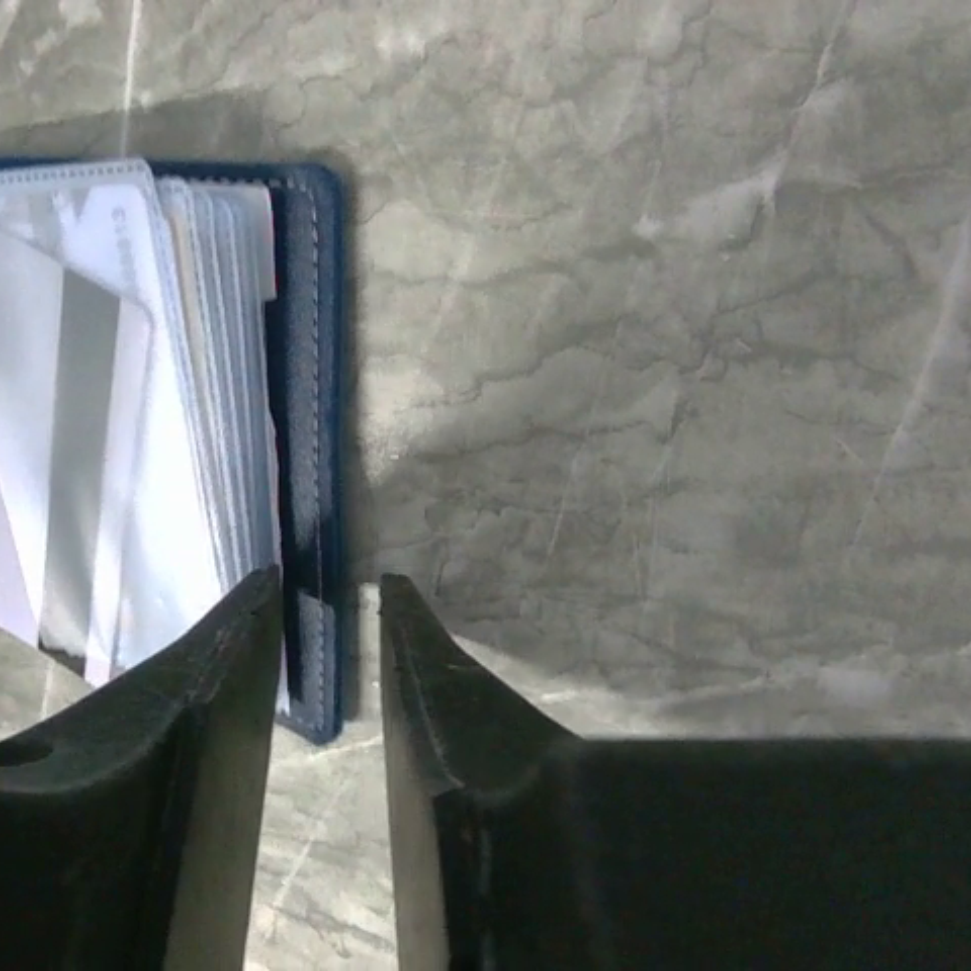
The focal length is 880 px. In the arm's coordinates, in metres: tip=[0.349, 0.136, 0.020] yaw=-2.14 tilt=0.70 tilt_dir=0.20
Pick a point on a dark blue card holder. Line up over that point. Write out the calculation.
Dark blue card holder: at (304, 314)
Going straight down, the gripper lands at: (342, 578)
Offset right in the picture ≈ -0.006 m
Offset up in the picture ≈ 0.046 m
Picture right, in the arm's axes = (cos(yaw), sin(yaw)) = (cos(-2.14), sin(-2.14)) = (-0.539, -0.842)
Picture up, in the arm's axes = (-sin(yaw), cos(yaw)) = (0.842, -0.539)
Move = offset right × picture right + offset up × picture up = -0.006 × (-0.539, -0.842) + 0.046 × (0.842, -0.539) = (0.042, -0.020) m
New position = tip + move = (0.349, 0.136) + (0.042, -0.020) = (0.391, 0.116) m
Length of the move = √(0.042² + (-0.020)²) = 0.047 m
Lined up before the move (within 0.02 m)? 0.047 ≥ 0.02, so no
